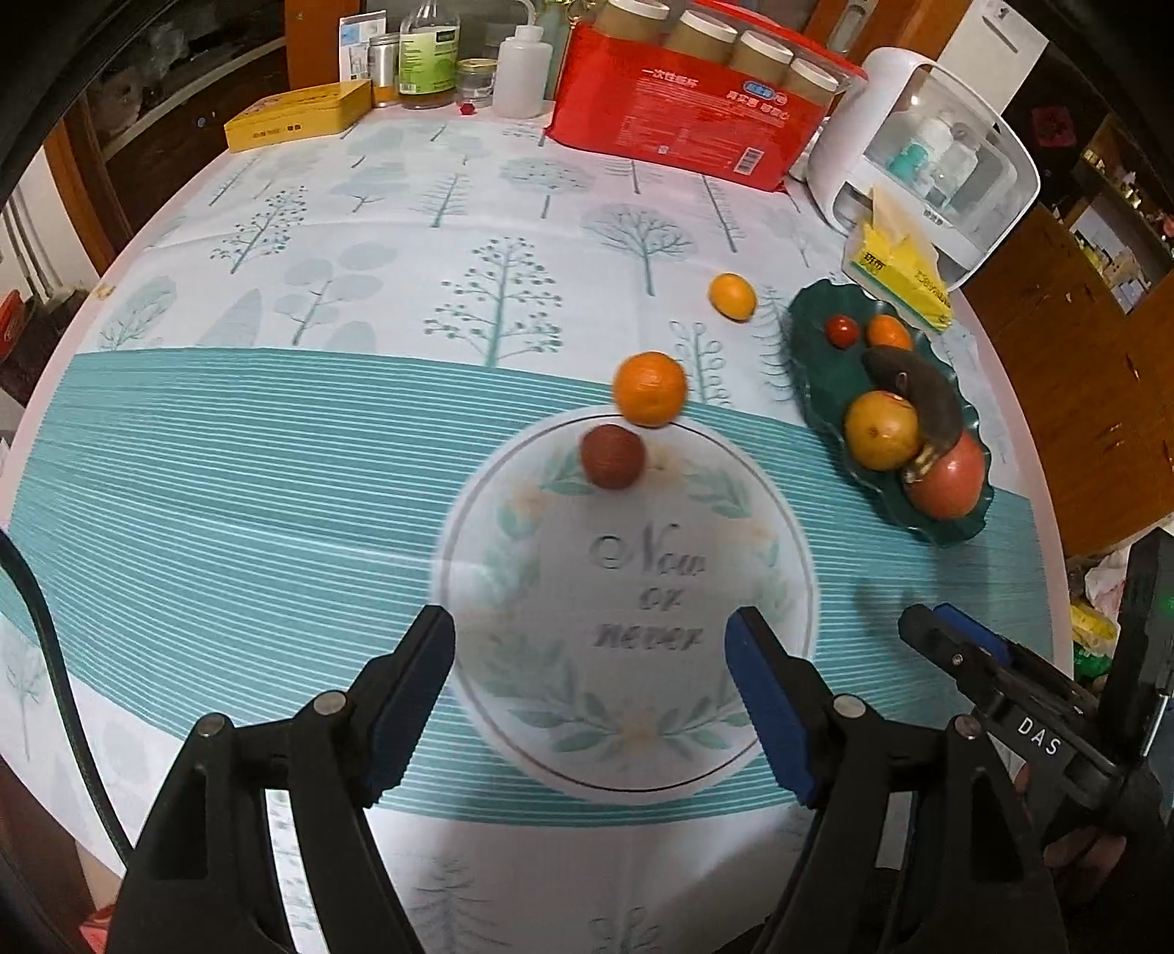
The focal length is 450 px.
If a scanner read this picture from top to bottom, which of the brown fruit seen at <609, 452> or the yellow fruit seen at <731, 293> would get scanned first?
a) the yellow fruit
b) the brown fruit
a
If you faced the camera, which of your ears, left or right, would be farther from the green plate seen at <829, 376>?
a) left
b) right
b
